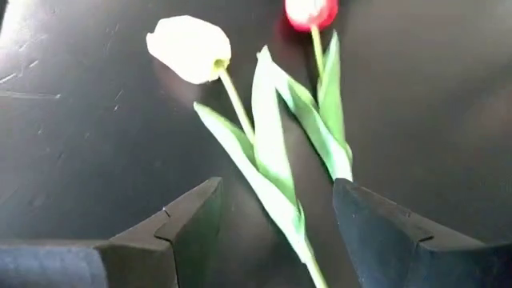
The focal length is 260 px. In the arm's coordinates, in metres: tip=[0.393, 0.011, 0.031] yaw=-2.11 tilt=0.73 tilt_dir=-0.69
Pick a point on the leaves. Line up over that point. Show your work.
Leaves: at (272, 152)
Spot straight below the gripper: (271, 200)
Gap right in the image ≈ 0.000 m
Gap up in the image ≈ 0.024 m
Image right, in the arm's axes = (cos(yaw), sin(yaw)) = (cos(-2.11), sin(-2.11)) = (-0.513, -0.858)
Image up, in the arm's axes = (-sin(yaw), cos(yaw)) = (0.858, -0.513)
Move = gap right * image right + gap up * image up = 0.000 * (-0.513, -0.858) + 0.024 * (0.858, -0.513) = (0.021, -0.012) m
New position = tip + move = (0.393, 0.011) + (0.021, -0.012) = (0.414, -0.001) m
Distance to move = sqrt(0.021^2 + (-0.012)^2) = 0.024 m
Lined up before moving (within 0.02 m)? 0.024 >= 0.02, so no
